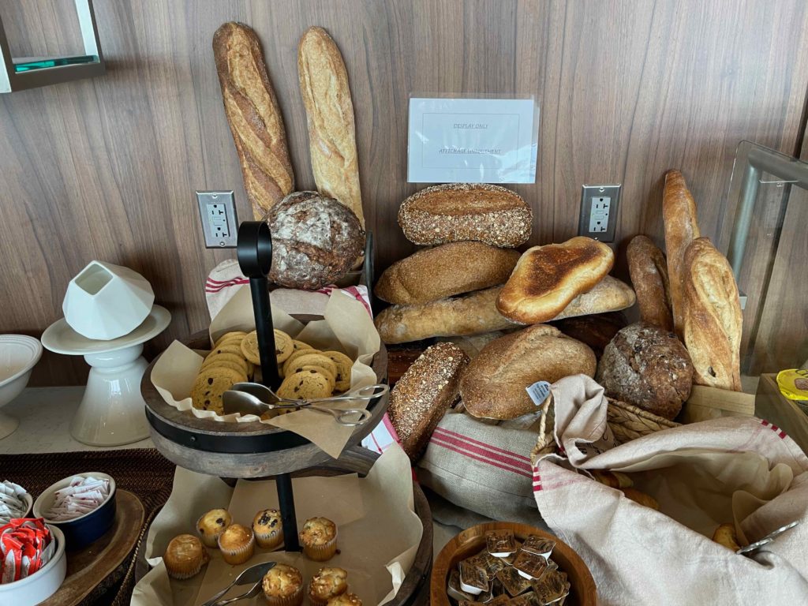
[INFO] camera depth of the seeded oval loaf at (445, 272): 154.3 cm
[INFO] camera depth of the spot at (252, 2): 151.3 cm
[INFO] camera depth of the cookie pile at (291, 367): 102.7 cm
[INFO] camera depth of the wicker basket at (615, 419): 132.2 cm
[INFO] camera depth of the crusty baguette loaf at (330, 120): 156.3 cm
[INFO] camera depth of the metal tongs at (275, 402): 96.6 cm
